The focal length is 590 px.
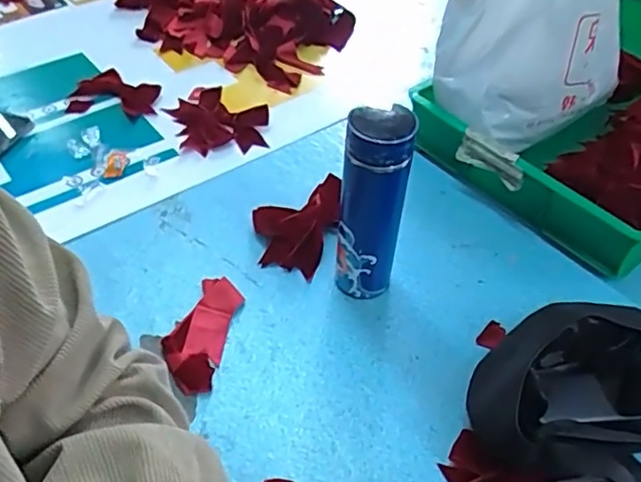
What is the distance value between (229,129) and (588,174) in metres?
0.48

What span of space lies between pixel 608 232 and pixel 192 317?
18.38 inches

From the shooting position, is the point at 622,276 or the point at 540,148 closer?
the point at 622,276

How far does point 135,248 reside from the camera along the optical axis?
0.70 meters

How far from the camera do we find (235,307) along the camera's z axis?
65.4 centimetres

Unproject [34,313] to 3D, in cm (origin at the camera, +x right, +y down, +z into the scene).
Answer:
(-11.6, 2.9, 24.1)

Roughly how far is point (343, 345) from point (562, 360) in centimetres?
21.7

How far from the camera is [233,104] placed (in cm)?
90.6

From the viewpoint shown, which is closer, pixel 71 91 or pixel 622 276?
pixel 622 276

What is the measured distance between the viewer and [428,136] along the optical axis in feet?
2.63

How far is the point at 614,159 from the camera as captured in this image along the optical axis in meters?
0.72

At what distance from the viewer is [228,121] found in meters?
0.87

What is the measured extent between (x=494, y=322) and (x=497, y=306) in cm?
2.3

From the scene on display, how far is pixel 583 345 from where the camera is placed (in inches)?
22.09

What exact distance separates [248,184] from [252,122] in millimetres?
121

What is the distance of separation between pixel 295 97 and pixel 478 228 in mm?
358

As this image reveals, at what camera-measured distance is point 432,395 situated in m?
0.59

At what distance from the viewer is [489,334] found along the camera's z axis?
630 mm

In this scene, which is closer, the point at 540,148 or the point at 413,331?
the point at 413,331

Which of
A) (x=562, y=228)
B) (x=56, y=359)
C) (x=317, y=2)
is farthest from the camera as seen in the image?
(x=317, y=2)

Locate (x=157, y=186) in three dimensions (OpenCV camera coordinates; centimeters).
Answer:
(-21.6, -7.2, 78.1)

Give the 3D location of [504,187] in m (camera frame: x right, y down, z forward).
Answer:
(0.229, -0.067, 0.737)

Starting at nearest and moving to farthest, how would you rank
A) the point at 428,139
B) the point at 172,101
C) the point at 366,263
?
the point at 366,263 < the point at 428,139 < the point at 172,101
